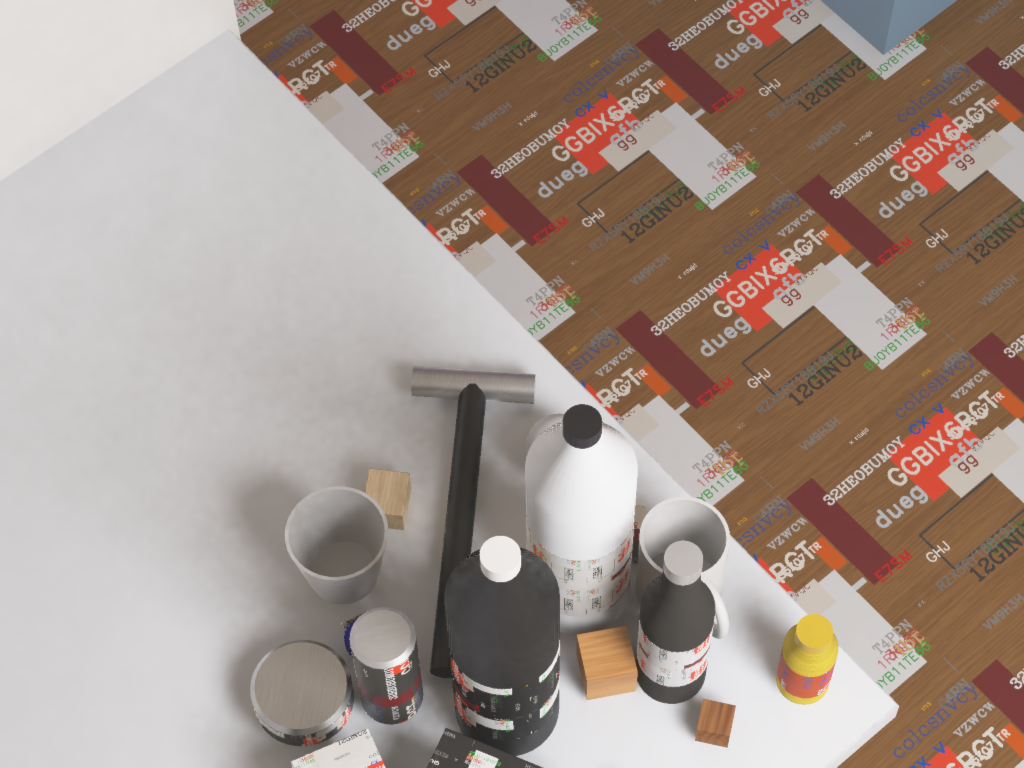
Judging by depth only, is the point at (892, 481) nearer to the viewer than the block at (715, 723)? Reply YES or NO.
NO

distance from camera to the hammer at (464, 466)? (in feet)
Close to 7.0ft.

From the viewpoint of this shot, is the bottle at (504, 646) under 2.6ft away? Reply YES or NO.
NO

Is the camera more than 3.3ft away from the point at (305, 534)? Reply YES or NO.
YES

